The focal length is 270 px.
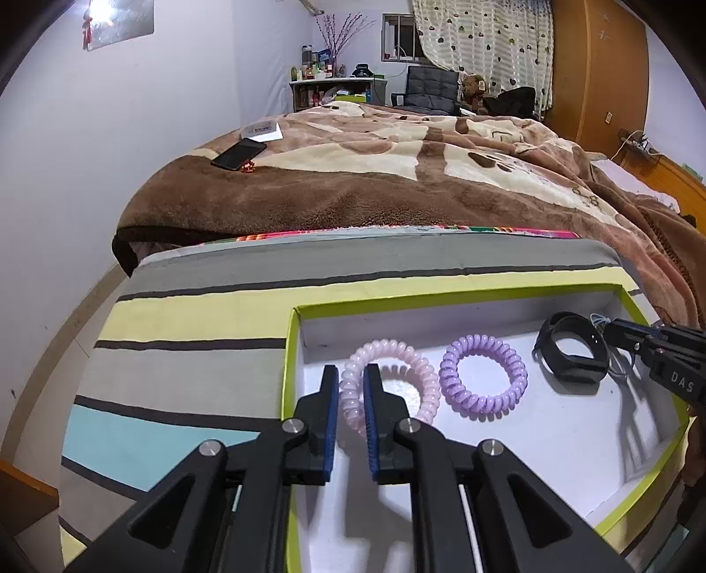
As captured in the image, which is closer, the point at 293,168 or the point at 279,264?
the point at 279,264

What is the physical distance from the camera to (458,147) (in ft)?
2.059

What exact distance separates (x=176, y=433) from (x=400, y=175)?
55.0 cm

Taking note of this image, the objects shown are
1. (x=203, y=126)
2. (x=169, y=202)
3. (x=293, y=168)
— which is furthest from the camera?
(x=203, y=126)

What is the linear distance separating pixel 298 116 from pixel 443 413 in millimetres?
1033

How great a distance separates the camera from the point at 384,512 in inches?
3.67

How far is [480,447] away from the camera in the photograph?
0.064m

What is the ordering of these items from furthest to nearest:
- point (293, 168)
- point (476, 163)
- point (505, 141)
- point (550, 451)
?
point (505, 141), point (476, 163), point (293, 168), point (550, 451)

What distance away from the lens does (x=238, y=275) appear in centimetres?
20.1

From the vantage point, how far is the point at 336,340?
15.0 centimetres

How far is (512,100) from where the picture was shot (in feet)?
4.666

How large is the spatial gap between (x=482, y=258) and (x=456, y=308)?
9.3cm

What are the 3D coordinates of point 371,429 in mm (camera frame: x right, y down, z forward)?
(7, 41, 80)

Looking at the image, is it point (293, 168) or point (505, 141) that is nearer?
point (293, 168)

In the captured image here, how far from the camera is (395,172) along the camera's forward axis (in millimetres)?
513

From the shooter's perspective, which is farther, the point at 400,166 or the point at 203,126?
the point at 203,126

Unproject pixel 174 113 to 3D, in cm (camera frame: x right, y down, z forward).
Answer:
(-91.8, -99.4, 93.0)

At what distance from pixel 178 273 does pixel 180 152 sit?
4.651 feet

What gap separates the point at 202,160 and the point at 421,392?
67.1cm

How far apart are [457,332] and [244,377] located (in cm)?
12.7

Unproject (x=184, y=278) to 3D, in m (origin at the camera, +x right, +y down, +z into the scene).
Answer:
(-0.140, -0.020, 0.200)

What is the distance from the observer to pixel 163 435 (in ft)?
0.368

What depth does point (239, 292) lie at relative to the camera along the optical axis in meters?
0.189
